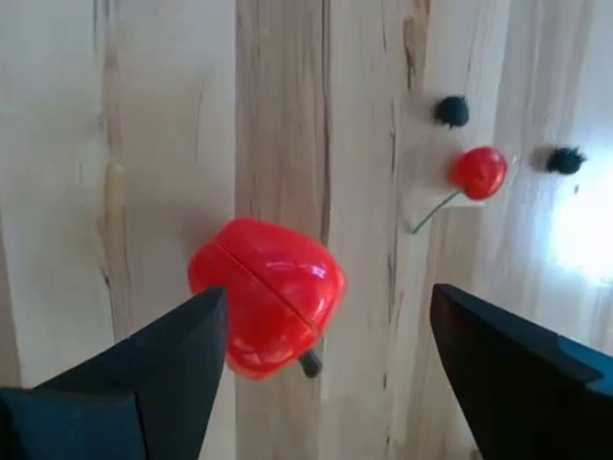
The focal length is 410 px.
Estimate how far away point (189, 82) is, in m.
0.162
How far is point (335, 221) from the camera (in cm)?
19.5
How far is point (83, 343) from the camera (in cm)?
17.3
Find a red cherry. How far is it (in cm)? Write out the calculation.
Pixel: (479, 169)
Edges: (462, 191), (498, 149)
Size in the image = sqrt((498 - 462)^2 + (191 - 149)^2) = 55 px
Real size ≈ 2.5 cm
Depth = focal length * real size / size in the image = 410 * 2.5 / 55 = 18.6 cm
